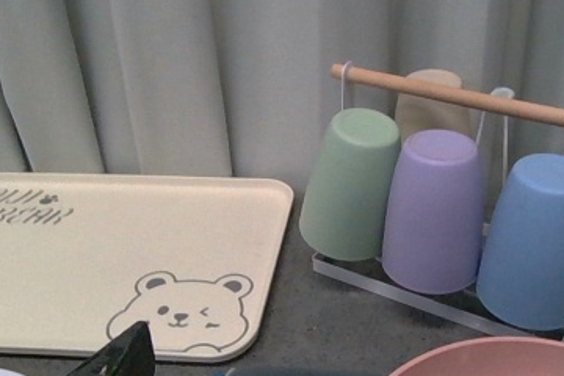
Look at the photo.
With respect to the fingers, the cup rack at (461, 307) is located on the right.
Projected onto the approach axis, the distance from the fingertips to the cup rack at (461, 307) comes to 12.9 in.
